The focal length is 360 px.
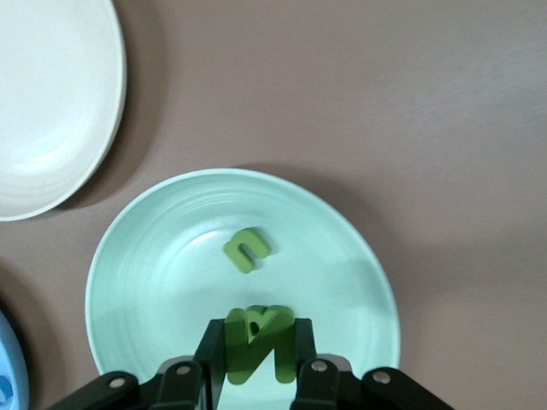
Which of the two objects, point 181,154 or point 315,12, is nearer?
point 315,12

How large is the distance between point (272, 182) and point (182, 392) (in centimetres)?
12.2

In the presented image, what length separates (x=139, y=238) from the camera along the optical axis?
0.240 metres

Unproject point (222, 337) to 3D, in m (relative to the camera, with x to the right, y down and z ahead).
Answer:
(-0.021, 0.054, 0.148)

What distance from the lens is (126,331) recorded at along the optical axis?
0.828 ft

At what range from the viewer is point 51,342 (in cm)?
28.6

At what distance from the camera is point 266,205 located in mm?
220

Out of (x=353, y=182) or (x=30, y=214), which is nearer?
(x=353, y=182)

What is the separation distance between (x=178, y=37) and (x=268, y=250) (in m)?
0.147

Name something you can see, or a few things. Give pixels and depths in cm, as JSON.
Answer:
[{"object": "dark green letter", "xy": [260, 340], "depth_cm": 14.9}]

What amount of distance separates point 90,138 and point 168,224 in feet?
0.264

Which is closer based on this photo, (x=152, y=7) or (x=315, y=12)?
(x=315, y=12)

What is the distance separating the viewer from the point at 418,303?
8.57 inches

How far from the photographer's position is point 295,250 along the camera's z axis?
224 millimetres

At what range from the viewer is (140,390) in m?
0.113

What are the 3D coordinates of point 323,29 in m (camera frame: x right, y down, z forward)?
(0.029, -0.104, 0.210)

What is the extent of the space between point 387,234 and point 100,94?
0.208m

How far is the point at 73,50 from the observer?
24.5 cm
